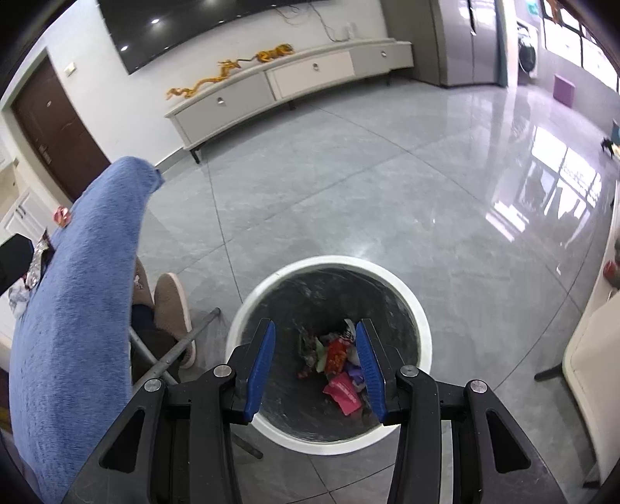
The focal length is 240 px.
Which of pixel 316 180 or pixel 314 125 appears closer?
pixel 316 180

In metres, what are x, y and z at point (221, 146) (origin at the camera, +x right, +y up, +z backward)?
(-0.600, 0.758, -1.323)

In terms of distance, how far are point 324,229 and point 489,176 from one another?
660 mm

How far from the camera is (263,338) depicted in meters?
0.10

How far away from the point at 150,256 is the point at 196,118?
32.95 inches

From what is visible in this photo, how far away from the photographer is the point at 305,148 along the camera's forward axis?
40.01 inches

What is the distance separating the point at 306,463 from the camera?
0.37 metres

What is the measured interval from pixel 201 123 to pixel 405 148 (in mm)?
1130

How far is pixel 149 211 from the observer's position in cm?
113.6

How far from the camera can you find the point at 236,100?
43.92 inches

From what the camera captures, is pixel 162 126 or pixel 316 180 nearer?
pixel 316 180

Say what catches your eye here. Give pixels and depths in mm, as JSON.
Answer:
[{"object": "bin", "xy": [420, 321], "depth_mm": 237}]

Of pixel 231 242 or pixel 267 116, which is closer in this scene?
pixel 231 242

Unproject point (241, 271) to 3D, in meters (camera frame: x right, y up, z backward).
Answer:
(-0.219, -0.023, -0.690)

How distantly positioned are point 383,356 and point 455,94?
1.92 meters

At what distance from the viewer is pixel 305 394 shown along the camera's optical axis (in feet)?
1.20

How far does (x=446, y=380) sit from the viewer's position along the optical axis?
396mm

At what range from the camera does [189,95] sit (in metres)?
1.03
